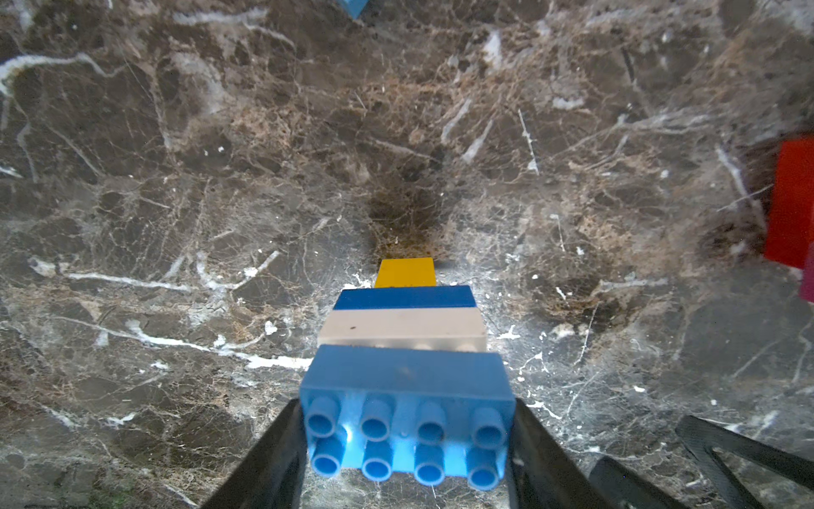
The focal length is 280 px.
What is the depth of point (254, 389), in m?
0.215
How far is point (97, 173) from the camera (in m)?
0.167
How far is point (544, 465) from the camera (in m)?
0.067
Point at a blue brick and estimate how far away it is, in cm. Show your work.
Location: (413, 412)
Endpoints: (303, 411), (511, 422)
Size in pixels = sqrt((511 - 303)**2 + (422 - 411)**2) = 208 px
True size ~ 6.0 cm
Depth = focal length * true size / size in pixels = 280 * 6.0 / 208 = 8.1 cm
